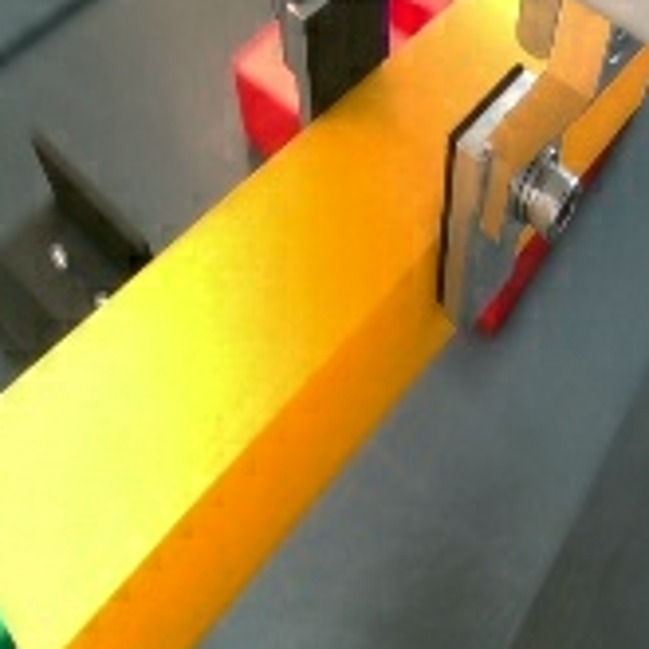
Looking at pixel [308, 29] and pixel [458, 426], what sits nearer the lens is pixel [308, 29].
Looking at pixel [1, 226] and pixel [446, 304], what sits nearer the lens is pixel [446, 304].
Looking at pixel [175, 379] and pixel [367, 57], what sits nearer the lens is pixel [175, 379].
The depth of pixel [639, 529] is 29.7 centimetres.
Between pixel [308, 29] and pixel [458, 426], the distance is 26.4 centimetres.
